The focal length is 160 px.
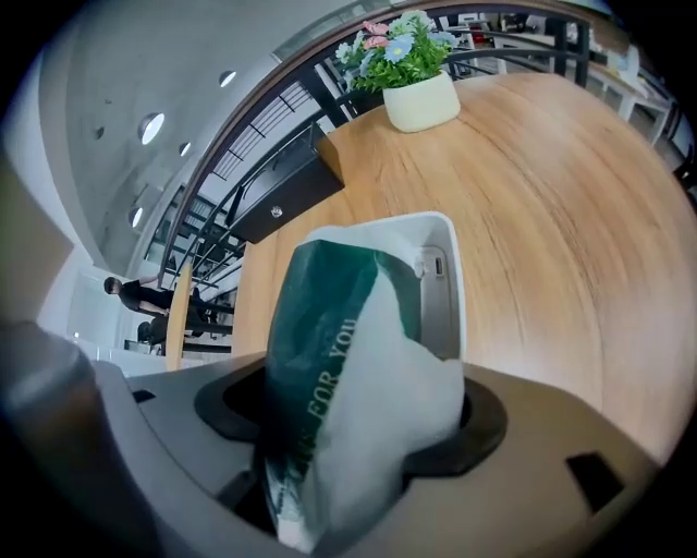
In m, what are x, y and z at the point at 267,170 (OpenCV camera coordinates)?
(-0.161, -0.212, 0.285)

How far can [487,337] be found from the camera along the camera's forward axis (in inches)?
4.32

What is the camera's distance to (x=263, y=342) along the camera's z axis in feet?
0.819

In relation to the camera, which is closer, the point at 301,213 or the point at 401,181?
the point at 401,181

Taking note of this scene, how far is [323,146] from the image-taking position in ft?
0.788

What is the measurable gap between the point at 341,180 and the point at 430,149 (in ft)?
0.481

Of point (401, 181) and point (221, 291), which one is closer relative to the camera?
point (401, 181)

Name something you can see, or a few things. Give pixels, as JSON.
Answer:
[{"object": "packet", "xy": [349, 361]}, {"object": "container", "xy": [440, 294]}]

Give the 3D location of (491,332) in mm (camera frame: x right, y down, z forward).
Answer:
(123, 50, 109)

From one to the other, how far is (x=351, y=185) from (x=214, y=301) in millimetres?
3121

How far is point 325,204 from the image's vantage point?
0.876ft

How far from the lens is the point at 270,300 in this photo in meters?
0.269

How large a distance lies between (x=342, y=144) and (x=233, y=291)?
7.698 ft

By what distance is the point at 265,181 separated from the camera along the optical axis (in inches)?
10.52

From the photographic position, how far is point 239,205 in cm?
30.8

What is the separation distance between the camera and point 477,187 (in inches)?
5.74

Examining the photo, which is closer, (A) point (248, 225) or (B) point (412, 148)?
(B) point (412, 148)

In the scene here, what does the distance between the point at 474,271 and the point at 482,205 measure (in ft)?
0.253
